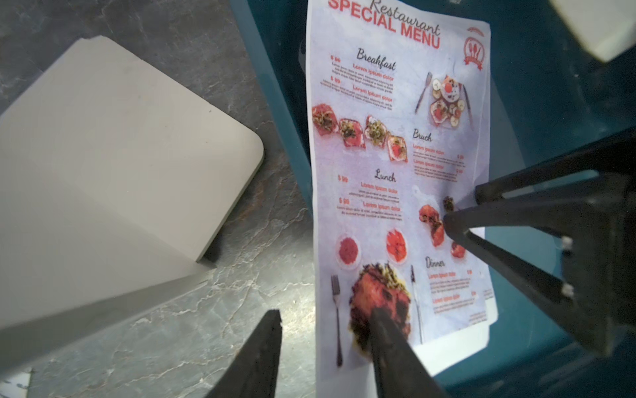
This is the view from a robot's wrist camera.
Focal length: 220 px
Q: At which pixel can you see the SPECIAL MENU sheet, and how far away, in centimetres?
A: (395, 137), 14.9 centimeters
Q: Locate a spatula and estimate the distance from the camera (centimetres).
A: I can't tell, because I don't see any spatula.
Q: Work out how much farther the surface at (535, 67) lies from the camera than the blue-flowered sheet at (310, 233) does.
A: This image doesn't seem to have a blue-flowered sheet in it.
